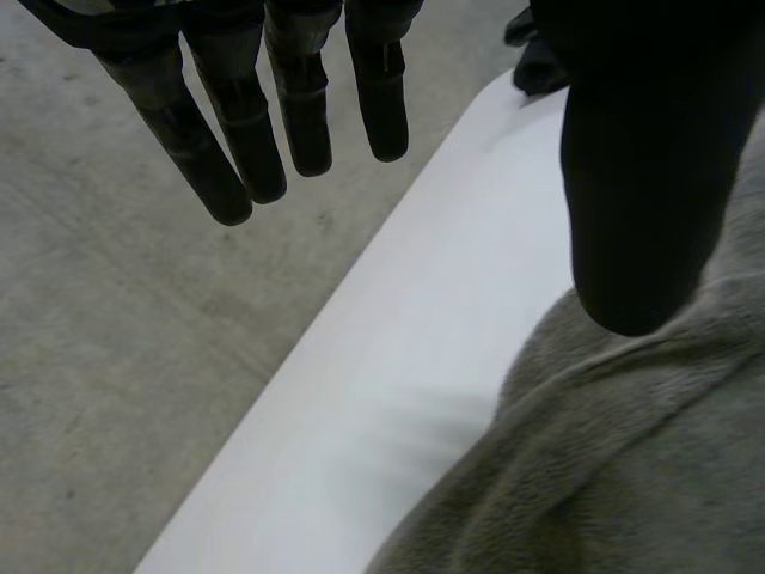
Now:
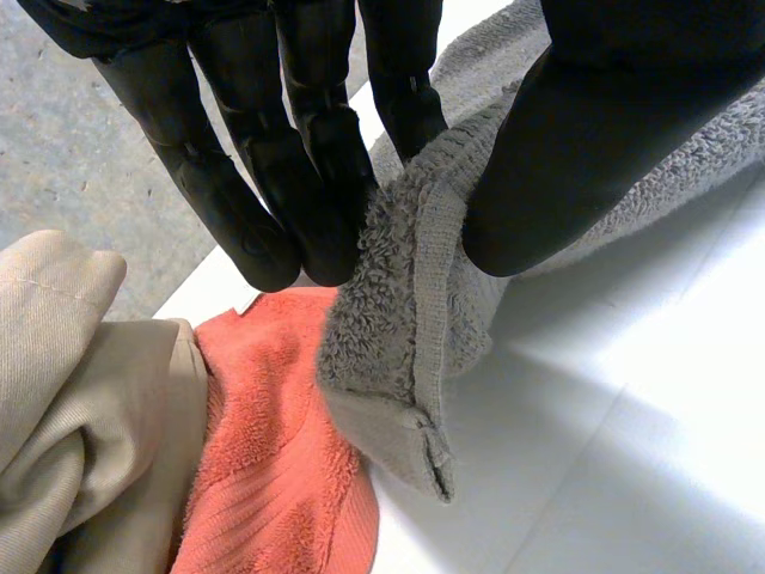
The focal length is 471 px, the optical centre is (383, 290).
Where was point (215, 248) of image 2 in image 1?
[156, 541]
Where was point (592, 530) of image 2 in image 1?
out of view
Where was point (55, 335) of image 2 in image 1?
out of view
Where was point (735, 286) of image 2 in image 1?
out of view
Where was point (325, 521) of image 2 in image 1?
out of view
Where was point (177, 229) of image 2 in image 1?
[106, 529]
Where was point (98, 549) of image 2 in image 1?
out of view
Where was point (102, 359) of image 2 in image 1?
out of view
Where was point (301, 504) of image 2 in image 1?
out of view
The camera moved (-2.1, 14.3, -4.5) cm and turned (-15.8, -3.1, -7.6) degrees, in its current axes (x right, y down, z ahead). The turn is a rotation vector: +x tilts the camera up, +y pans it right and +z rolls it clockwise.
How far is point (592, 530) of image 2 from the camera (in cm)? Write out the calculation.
In image 1: out of view, so can't triangulate
Estimated depth ≈ 13.5 cm
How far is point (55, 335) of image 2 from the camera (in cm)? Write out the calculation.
In image 1: out of view, so can't triangulate
Estimated depth ≈ 13.9 cm
